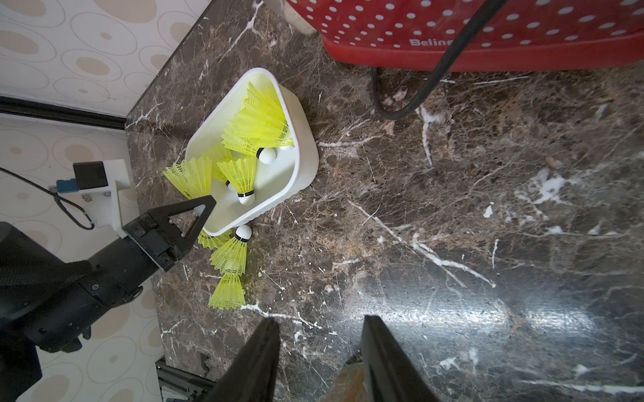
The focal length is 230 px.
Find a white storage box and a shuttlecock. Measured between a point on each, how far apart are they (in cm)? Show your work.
White storage box: pixel (271, 180), depth: about 37.2 cm
Shuttlecock: pixel (238, 169), depth: about 35.7 cm
Offset across the image: about 5.2 cm
Depth offset = 37.2 - 35.7 = 1.5 cm
Distance = sqrt(offset across the image^2 + depth offset^2) = sqrt(5.2^2 + 1.5^2) = 5.4 cm
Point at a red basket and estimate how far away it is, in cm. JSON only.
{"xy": [540, 35], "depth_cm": 15.5}
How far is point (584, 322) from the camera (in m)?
0.189
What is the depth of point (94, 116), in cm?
68.9
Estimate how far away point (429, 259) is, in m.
0.252
